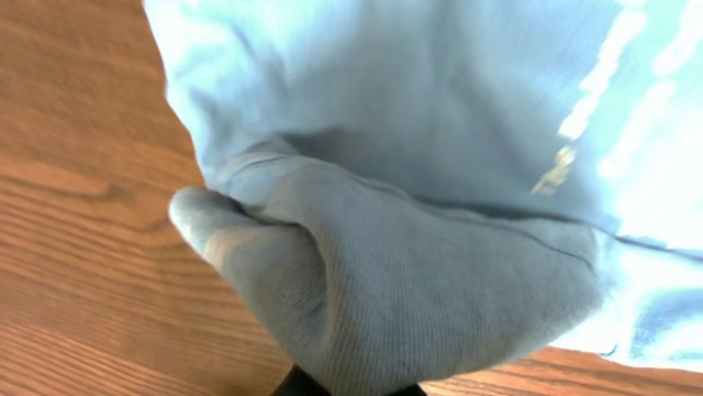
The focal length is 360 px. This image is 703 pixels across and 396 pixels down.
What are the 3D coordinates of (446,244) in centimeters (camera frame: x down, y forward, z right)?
(1.7, 13.2, 3.4)

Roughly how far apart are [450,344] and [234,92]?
0.128 metres

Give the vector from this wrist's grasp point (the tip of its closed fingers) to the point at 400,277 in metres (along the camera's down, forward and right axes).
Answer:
(-0.010, 0.011, 0.015)

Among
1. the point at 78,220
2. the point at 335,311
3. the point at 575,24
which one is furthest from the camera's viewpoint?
the point at 78,220

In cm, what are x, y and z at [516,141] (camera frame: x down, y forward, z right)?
(-2.3, 14.0, 6.4)

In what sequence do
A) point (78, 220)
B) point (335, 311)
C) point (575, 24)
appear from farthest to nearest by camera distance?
point (78, 220) > point (575, 24) > point (335, 311)

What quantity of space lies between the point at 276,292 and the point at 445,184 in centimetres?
8.4

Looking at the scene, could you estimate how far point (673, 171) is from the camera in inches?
5.20

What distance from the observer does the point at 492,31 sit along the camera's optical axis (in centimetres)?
12.9

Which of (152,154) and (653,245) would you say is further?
(152,154)

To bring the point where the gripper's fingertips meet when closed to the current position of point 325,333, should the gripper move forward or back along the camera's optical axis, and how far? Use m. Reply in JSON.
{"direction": "back", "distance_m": 0.017}

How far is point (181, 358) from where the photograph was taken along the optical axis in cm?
22.0

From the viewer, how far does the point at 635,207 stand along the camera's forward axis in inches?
5.49

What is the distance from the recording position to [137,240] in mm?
196

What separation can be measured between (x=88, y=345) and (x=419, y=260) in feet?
0.793

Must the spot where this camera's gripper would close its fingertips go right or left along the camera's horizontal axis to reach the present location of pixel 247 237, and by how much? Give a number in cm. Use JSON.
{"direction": "left", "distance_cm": 3.8}

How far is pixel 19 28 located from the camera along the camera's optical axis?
0.167 meters

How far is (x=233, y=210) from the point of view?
0.159 metres

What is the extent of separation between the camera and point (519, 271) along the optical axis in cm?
13.4

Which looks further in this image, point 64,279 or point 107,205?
point 64,279

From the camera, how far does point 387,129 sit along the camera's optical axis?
14.9 centimetres

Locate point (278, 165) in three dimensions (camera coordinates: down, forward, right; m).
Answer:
(-0.014, 0.152, -0.032)

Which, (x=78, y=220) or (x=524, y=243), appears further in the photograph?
(x=78, y=220)

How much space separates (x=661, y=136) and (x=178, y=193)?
0.207 metres

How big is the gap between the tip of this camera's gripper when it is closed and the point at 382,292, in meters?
0.013

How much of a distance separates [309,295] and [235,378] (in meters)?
0.155

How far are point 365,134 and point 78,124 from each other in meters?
0.147
